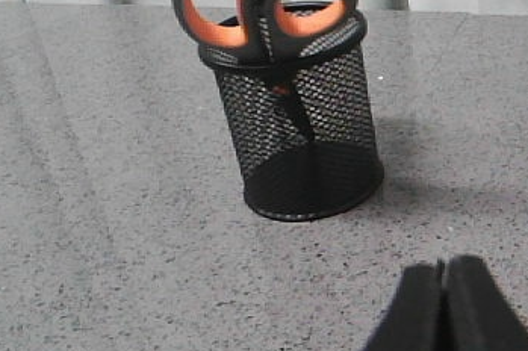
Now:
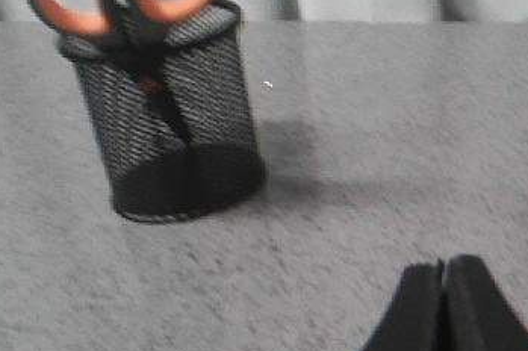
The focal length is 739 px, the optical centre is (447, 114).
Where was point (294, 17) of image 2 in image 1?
[401, 6]
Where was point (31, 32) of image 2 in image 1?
[159, 17]
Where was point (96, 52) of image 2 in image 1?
[235, 62]
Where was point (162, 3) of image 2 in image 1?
[299, 22]
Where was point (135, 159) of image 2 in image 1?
[265, 155]
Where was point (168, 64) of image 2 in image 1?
[300, 74]
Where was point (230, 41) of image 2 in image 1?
[357, 52]
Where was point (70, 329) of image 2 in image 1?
[215, 323]
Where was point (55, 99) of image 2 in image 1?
[185, 87]
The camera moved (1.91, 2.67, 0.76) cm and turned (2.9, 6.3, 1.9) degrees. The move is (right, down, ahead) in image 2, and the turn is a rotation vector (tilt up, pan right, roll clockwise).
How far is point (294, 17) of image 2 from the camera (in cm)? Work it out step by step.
Match in image 1: (401, 6)
Lens distortion: small
Corrected for the turn = (401, 6) rotated by (-2.9, -6.3, -1.9) degrees = (316, 46)
Shift in y = 46 − 17 = 29 px
Pixels from centre = 46 − 114 = -68 px
Depth = (focal length × move down − pixels from centre × move ahead) ÷ shift = (739 × 2.67 − (-68) × 0.76) ÷ 29 = (1973.13 − (-51.68)) ÷ 29 = 2024.81 ÷ 29 = 69.8 cm
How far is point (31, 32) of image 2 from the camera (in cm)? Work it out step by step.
Match in image 1: (159, 17)
Lens distortion: small
Corrected for the turn = (159, 17) rotated by (-2.9, -6.3, -1.9) degrees = (60, 62)
Shift in y = 62 − 32 = 30 px
Pixels from centre = 62 − 114 = -52 px
Depth = (focal length × move down − pixels from centre × move ahead) ÷ shift = (739 × 2.67 − (-52) × 0.76) ÷ 30 = (1973.13 − (-39.52)) ÷ 30 = 2012.65 ÷ 30 = 67.1 cm
